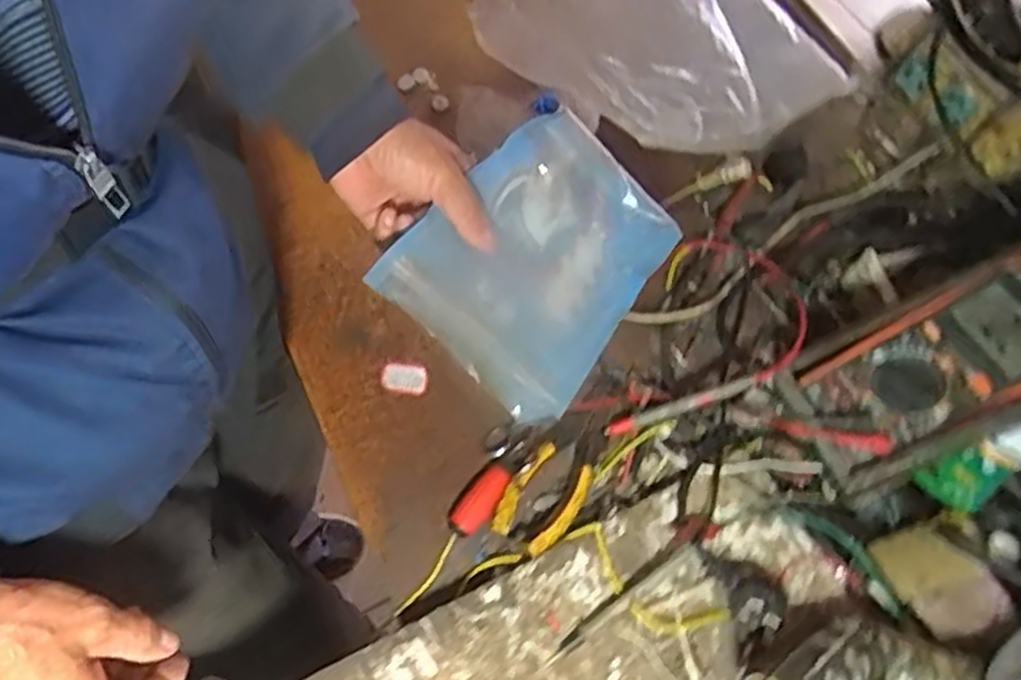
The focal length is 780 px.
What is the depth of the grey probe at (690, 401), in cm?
59.5
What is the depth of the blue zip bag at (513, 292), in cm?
54.7
